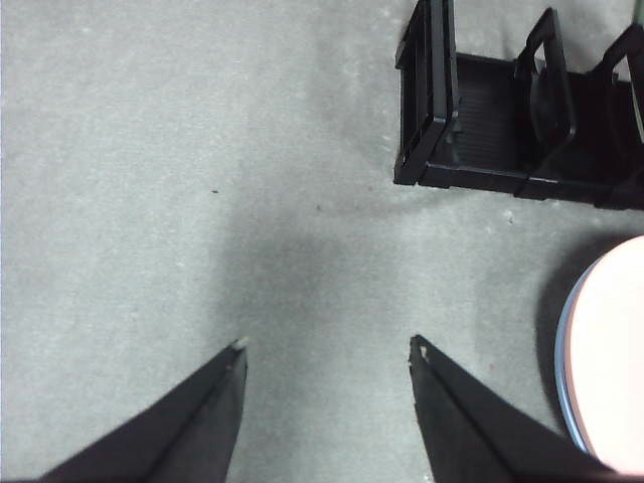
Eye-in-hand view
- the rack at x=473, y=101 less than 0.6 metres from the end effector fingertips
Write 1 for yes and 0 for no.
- 1
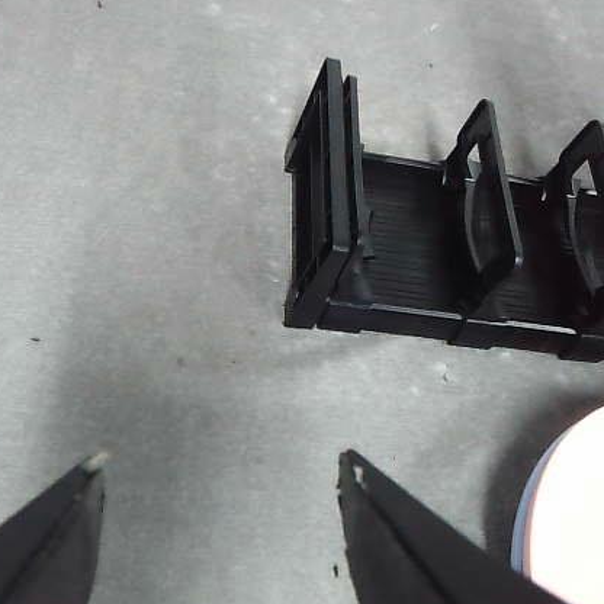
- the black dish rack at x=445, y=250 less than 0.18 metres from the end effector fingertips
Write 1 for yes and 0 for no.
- 0
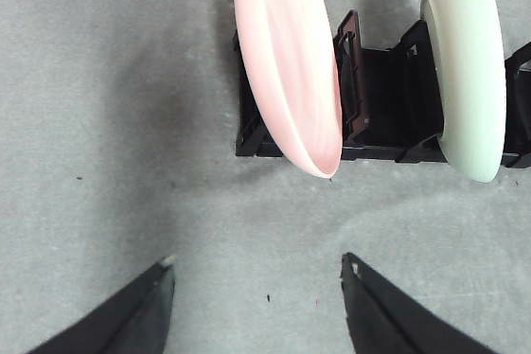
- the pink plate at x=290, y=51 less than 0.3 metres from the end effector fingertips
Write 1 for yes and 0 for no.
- 1
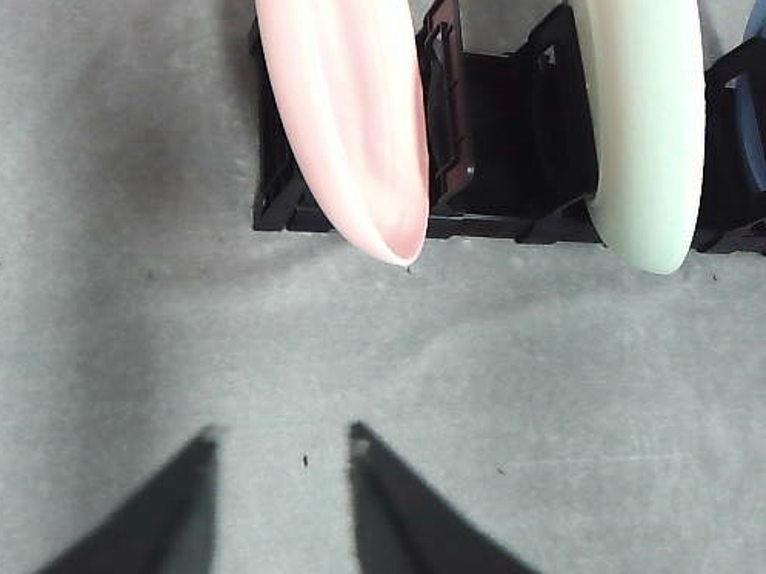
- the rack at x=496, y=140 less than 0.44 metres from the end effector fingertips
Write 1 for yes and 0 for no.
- 1
